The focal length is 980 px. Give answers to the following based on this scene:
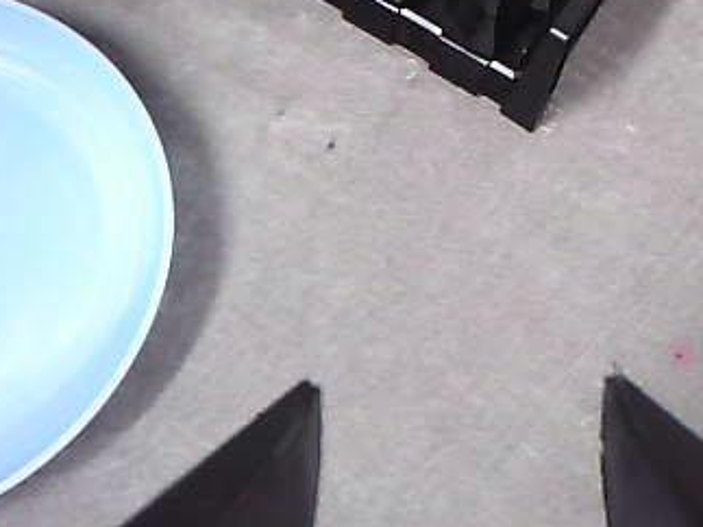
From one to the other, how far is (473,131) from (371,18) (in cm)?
6.3

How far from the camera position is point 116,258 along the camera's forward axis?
14.71 inches

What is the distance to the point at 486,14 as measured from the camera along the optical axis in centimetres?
37.3

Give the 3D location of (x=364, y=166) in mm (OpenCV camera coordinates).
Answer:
(5, -39, 391)

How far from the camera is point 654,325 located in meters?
0.371

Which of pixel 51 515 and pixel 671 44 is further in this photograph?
pixel 671 44

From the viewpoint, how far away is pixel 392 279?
1.242ft

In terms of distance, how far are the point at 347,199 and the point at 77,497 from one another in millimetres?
142

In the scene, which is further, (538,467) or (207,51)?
(207,51)

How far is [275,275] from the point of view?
380 millimetres

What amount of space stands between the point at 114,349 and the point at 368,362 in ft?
0.294

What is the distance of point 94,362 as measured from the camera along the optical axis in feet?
1.180

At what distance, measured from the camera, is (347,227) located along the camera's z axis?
38.5cm

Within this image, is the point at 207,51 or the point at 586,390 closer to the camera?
the point at 586,390

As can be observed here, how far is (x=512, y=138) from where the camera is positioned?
1.288 feet

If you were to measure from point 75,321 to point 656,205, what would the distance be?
0.737 feet

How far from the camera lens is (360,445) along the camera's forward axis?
1.192 feet

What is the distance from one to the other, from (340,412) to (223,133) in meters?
0.120

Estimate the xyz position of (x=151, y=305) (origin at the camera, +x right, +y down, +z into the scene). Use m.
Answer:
(-0.069, 0.014, 0.354)

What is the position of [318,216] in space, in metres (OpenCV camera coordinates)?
(-0.013, -0.018, 0.386)

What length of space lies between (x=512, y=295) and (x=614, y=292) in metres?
0.040
